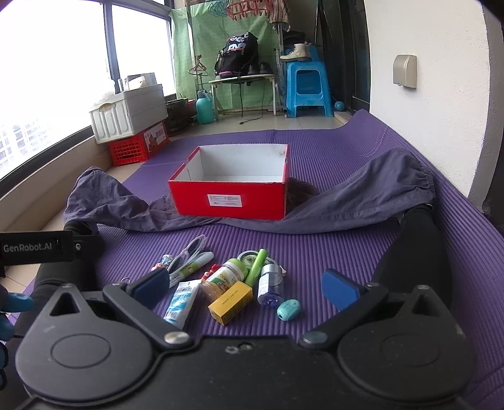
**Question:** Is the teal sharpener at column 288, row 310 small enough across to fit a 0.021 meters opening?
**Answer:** No

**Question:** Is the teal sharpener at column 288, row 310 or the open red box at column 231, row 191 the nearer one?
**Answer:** That would be the teal sharpener.

